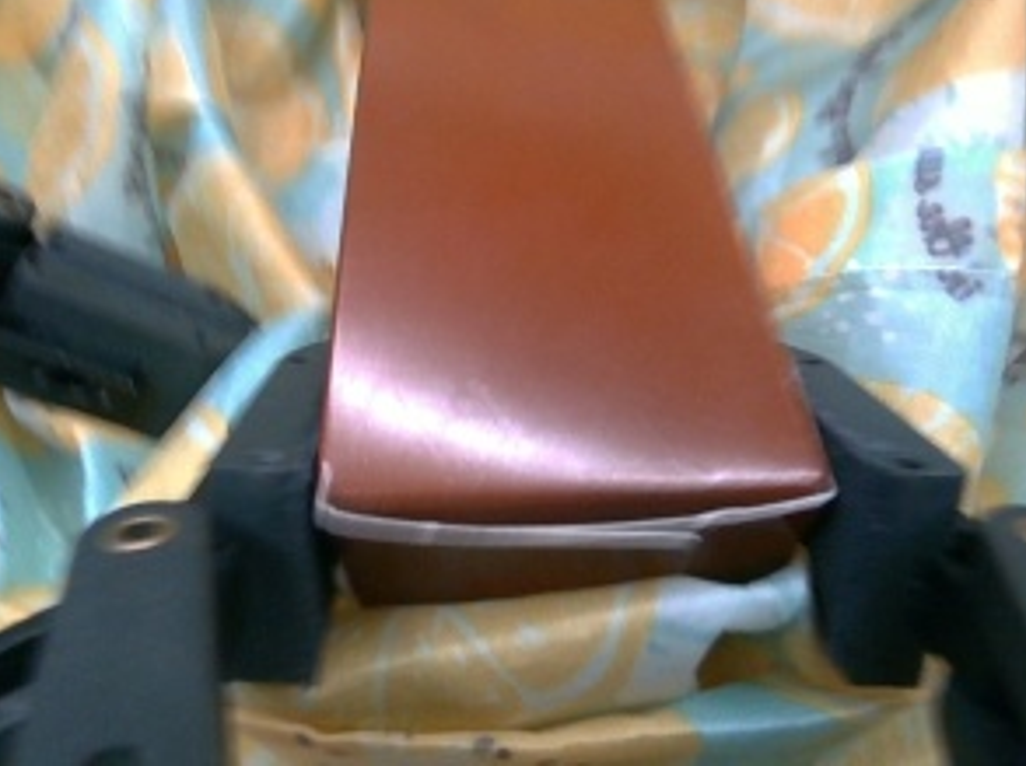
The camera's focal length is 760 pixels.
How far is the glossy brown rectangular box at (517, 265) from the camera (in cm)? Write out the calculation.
Actual size: about 4.6 cm
Edge pixels: (341, 265), (751, 265)
Size in pixels = 751 - 341 = 410 px
Depth = focal length * actual size / size in pixels = 760 * 4.6 / 410 = 8.5 cm
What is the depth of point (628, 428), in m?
0.073
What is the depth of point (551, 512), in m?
0.069
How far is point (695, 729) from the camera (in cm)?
7.2
